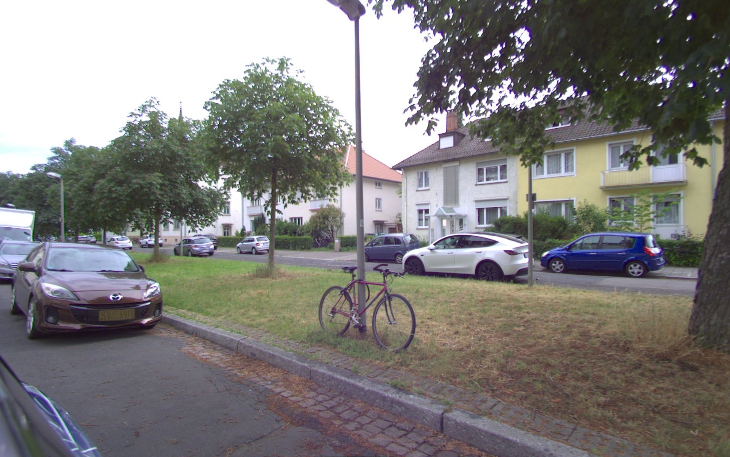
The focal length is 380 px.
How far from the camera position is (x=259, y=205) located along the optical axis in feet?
149

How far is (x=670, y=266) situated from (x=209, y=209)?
21.6 metres

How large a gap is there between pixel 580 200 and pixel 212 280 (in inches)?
829

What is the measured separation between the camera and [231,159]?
12.5m

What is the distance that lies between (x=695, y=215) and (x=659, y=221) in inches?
58.2

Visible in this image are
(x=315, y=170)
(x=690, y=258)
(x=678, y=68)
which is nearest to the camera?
(x=678, y=68)

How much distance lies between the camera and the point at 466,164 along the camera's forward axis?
2735 centimetres

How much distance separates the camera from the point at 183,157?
17682 millimetres

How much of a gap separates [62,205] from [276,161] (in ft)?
72.7

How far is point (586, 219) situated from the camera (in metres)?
21.8

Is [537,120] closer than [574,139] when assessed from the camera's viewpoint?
Yes

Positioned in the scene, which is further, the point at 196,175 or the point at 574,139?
the point at 574,139

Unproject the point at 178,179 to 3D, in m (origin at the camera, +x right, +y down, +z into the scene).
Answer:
(-8.32, -2.11, 17.43)

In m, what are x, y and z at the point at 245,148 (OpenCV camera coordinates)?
(-3.74, -2.51, 12.45)

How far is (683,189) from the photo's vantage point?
19.1 metres

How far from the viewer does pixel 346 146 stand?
12.2 meters

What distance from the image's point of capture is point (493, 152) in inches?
1021

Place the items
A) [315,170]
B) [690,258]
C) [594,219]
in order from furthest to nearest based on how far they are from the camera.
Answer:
[594,219] > [690,258] > [315,170]

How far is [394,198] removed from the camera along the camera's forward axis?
4159cm

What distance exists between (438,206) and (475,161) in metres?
4.03

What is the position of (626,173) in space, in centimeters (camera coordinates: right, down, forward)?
(1453, -281, 2063)

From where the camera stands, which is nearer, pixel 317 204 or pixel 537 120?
pixel 537 120

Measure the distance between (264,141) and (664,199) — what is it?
20.8 metres
